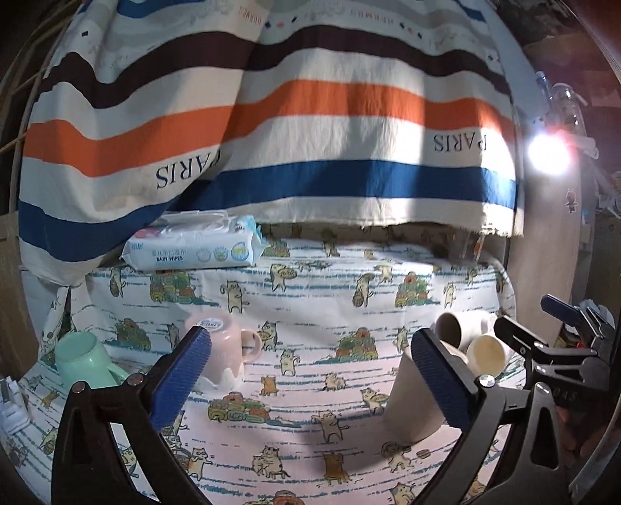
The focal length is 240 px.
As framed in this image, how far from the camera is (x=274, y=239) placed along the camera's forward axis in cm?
44.2

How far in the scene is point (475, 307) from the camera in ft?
1.406

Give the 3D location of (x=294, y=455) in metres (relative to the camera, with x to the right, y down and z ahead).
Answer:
(-0.014, 0.199, 0.183)

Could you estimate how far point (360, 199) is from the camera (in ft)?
1.221

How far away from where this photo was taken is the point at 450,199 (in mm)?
392

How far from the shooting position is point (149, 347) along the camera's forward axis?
12.56 inches

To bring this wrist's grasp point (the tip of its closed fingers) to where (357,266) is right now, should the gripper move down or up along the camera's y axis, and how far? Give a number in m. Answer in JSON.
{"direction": "up", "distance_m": 0.023}

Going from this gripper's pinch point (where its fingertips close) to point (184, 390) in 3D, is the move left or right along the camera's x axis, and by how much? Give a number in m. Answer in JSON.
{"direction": "left", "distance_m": 0.051}

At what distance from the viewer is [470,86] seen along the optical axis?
0.286 meters

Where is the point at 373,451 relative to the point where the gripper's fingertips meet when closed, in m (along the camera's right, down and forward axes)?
(0.069, 0.171, 0.056)

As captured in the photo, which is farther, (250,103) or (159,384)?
(250,103)

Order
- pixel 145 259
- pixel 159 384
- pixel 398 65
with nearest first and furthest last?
pixel 159 384 → pixel 145 259 → pixel 398 65

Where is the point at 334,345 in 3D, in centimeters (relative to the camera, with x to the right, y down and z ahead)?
(4.2, 14.2, 37.6)

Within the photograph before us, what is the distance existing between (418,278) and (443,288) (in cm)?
7.2

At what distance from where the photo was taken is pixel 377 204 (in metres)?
0.374

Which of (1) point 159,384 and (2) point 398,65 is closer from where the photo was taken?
(1) point 159,384

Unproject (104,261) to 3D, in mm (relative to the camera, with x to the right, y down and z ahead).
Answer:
(-329, 4, 279)

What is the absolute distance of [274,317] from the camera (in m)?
0.349

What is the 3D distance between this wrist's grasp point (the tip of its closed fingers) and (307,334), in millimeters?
248

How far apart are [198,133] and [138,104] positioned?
4.23 inches

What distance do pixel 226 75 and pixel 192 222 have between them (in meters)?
0.237

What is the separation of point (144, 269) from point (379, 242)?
1.426 feet

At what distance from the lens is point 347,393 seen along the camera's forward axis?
0.939 ft

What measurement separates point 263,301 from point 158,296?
0.533 feet

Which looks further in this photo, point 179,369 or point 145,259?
point 145,259

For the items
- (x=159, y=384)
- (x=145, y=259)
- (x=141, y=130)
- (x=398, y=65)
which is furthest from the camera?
(x=398, y=65)

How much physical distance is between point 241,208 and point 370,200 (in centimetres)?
21.1
